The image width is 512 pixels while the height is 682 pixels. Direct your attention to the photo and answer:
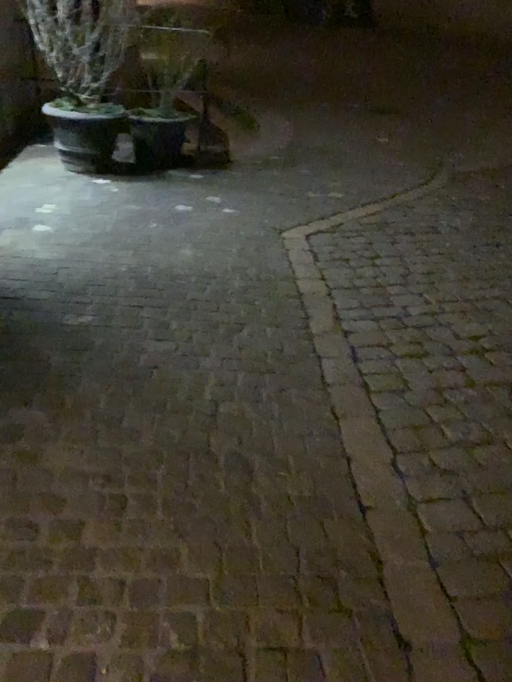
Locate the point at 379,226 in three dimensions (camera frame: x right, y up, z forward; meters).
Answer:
(0.74, 0.69, 4.75)

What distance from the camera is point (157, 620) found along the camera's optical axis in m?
1.79

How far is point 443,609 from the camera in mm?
1876

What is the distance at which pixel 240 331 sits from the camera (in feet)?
10.6

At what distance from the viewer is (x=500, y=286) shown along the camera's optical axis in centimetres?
386

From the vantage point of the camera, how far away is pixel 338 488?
2295 millimetres

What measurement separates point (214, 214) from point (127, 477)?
9.15 ft

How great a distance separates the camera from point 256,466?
2.37 m

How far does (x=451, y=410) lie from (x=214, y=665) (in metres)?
1.37

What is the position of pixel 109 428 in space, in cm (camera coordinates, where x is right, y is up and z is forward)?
(-45, -27, 249)

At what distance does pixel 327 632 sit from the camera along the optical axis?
5.89 ft

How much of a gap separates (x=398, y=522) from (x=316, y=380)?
83cm

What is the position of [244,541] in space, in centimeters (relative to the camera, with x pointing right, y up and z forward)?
(-3, -51, 206)

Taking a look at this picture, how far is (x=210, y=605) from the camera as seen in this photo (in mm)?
1844

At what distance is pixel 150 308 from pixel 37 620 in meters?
1.77

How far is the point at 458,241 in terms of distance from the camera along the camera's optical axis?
4.51 meters

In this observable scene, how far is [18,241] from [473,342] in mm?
2286

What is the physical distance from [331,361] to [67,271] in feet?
4.53
